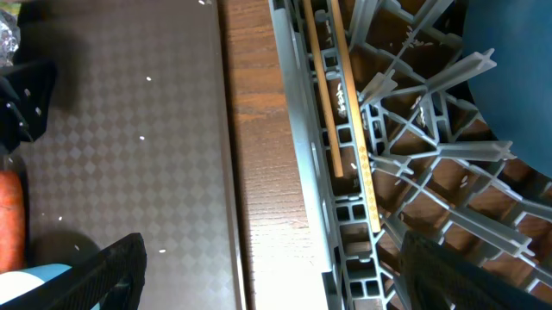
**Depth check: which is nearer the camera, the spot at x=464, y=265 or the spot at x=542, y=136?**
The spot at x=464, y=265.

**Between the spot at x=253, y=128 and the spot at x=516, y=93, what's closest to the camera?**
The spot at x=516, y=93.

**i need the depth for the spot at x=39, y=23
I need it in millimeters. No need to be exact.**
313 millimeters.

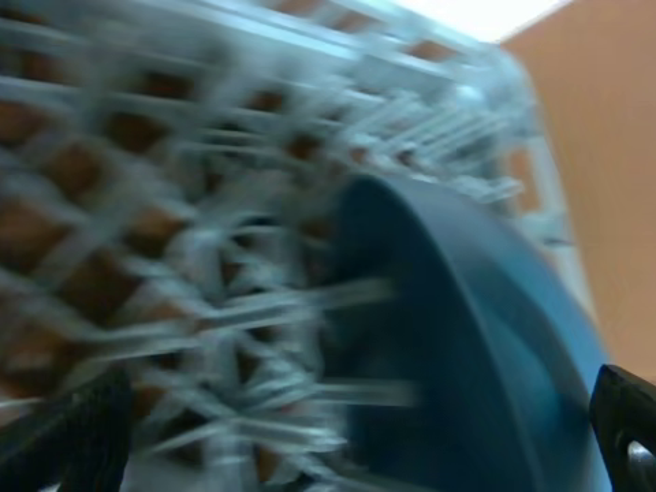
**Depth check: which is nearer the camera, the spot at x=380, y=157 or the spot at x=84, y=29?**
The spot at x=84, y=29.

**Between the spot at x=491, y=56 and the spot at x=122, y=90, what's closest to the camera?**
The spot at x=122, y=90.

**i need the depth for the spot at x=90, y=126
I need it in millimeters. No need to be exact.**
228 millimeters.

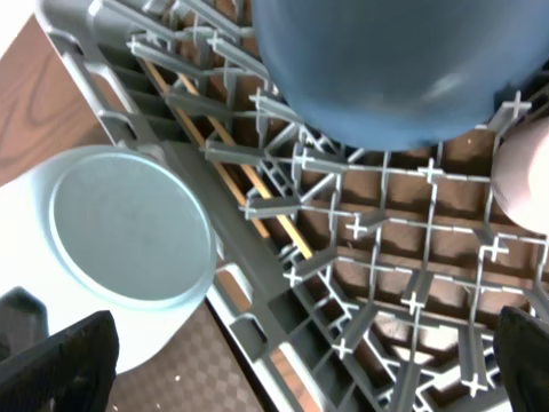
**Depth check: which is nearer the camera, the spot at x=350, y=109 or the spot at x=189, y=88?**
The spot at x=350, y=109.

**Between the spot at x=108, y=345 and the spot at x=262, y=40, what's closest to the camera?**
The spot at x=108, y=345.

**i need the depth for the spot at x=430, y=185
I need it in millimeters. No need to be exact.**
278 millimeters.

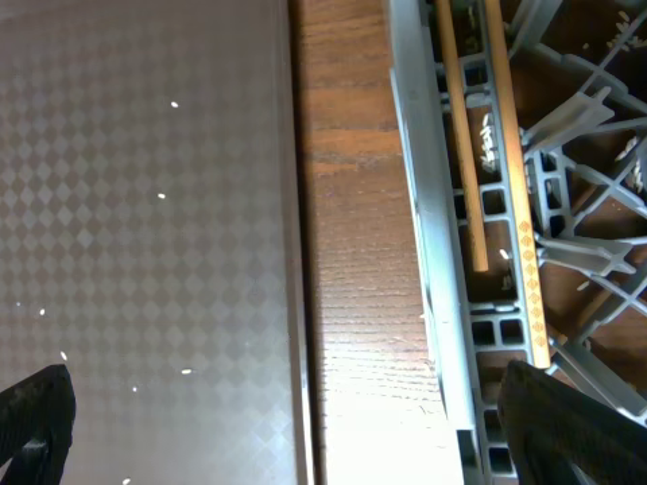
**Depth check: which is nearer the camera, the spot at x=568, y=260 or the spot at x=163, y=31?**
The spot at x=568, y=260.

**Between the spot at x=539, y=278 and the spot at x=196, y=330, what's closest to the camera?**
The spot at x=539, y=278.

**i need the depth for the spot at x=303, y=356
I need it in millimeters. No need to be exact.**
272 millimeters.

